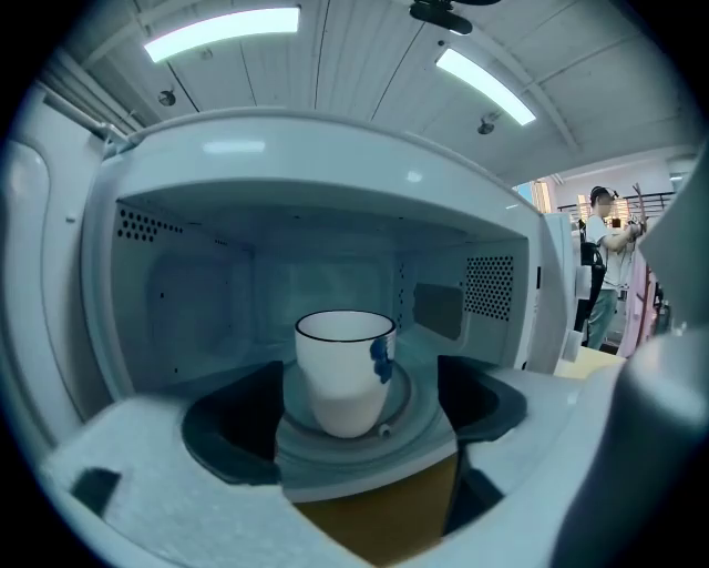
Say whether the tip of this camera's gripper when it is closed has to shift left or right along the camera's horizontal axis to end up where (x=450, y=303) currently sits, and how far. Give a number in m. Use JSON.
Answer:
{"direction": "right", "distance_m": 0.123}

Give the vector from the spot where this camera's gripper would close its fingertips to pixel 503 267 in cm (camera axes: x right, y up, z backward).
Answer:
(14.3, 6.9, -2.9)

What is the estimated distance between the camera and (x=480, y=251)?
0.167m

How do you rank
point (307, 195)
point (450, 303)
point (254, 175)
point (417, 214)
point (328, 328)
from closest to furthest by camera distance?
1. point (254, 175)
2. point (307, 195)
3. point (417, 214)
4. point (328, 328)
5. point (450, 303)

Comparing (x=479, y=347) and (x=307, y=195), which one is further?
(x=479, y=347)

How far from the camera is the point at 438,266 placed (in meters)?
0.238

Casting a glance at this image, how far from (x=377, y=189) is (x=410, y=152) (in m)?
0.026

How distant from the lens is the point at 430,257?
0.254 meters

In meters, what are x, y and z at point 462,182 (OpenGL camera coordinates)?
(0.060, 0.057, -0.077)

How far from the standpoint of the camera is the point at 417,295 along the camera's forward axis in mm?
291

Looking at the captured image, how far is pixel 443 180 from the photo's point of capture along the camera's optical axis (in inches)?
2.90

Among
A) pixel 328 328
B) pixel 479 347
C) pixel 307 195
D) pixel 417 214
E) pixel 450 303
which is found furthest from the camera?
pixel 450 303

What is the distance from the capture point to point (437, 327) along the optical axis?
9.46 inches

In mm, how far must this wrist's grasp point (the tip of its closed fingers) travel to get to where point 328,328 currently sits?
37

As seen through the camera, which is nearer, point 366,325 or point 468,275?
point 366,325

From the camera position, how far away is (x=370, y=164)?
6.2cm

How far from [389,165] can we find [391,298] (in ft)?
1.073

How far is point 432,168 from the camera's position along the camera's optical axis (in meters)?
0.070

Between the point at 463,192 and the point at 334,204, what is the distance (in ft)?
0.243

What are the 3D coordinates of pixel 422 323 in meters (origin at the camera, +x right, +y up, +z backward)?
(0.114, -0.071, -0.275)

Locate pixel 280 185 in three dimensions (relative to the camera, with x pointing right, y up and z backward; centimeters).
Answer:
(-3.2, 4.1, -6.1)

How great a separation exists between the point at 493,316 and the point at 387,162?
18.5 centimetres

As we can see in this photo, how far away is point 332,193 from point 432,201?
0.162 ft

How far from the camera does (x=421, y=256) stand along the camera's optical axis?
0.904ft

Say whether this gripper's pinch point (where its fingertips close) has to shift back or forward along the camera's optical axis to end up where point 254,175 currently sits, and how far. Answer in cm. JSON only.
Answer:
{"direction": "back", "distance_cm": 6.0}

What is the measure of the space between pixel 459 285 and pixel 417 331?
12.4cm

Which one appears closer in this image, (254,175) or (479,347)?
(254,175)
